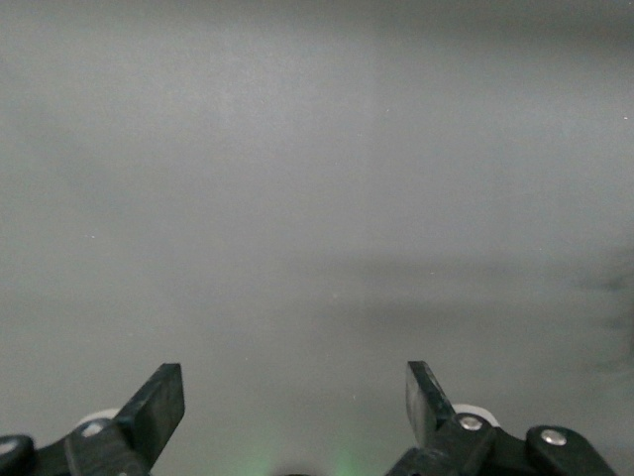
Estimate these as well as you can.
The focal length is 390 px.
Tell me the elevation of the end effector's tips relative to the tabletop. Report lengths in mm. The tips are 433 millimetres up.
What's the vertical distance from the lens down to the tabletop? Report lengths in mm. It's 580 millimetres up.
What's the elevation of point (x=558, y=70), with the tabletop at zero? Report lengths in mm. Its height is 0 millimetres.
